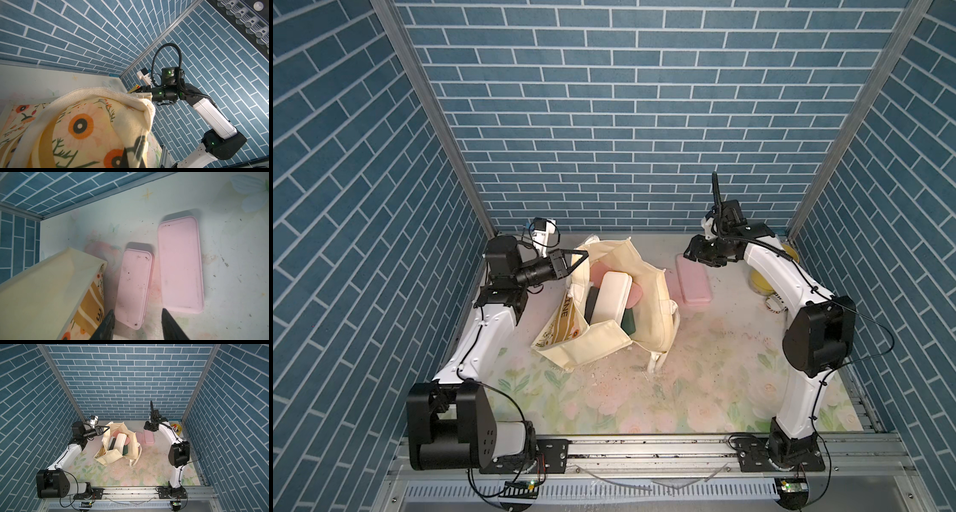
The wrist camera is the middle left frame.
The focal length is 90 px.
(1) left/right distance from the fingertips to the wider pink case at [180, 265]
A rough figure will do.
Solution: Right 10 cm
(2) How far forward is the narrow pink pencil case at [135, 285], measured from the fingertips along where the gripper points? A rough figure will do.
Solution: 14 cm
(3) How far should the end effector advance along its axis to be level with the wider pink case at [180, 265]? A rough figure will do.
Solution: 13 cm
